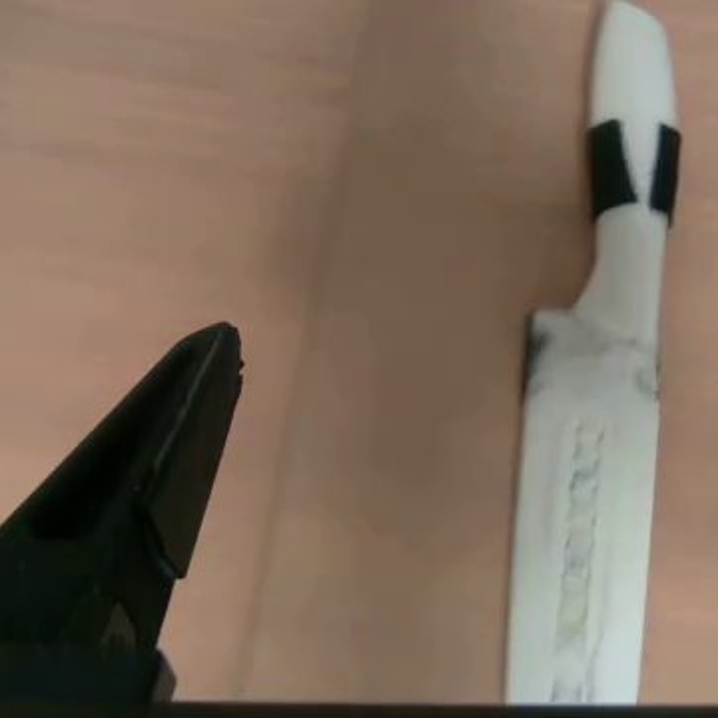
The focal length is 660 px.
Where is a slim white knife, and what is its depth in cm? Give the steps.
Location: (593, 459)
Endpoints: (528, 349), (658, 358)
Size in pixels = √((658 - 528)² + (358 - 349)²) = 130 px
Physical size ≈ 4.9 cm
Distance = focal length · physical size / size in pixels = 660 · 4.9 / 130 = 24.9 cm
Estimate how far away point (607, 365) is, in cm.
23.3
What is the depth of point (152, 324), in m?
0.24
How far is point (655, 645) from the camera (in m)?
0.23
